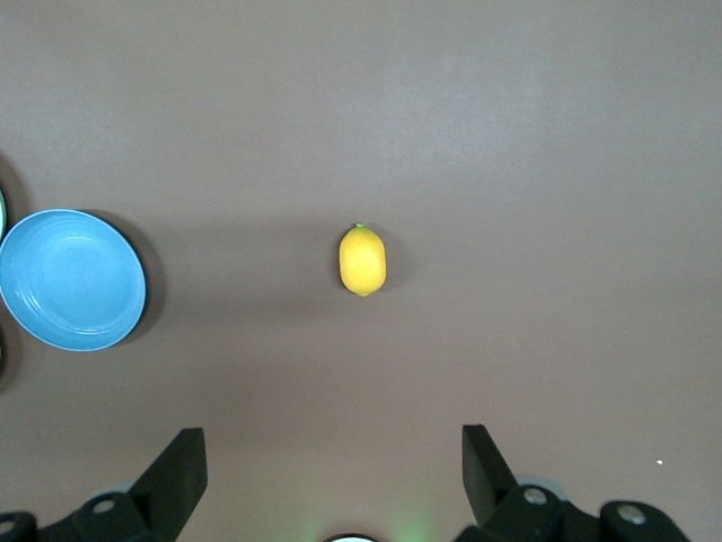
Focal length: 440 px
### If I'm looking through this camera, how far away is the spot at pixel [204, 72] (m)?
0.543 m

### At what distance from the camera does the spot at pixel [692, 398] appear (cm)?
63.7 cm

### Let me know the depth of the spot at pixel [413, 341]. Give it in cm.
62.2 cm

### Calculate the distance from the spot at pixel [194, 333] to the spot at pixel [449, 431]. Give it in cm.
40.2 cm

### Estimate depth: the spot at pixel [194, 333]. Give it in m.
0.623 m

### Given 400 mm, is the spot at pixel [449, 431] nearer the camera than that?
no

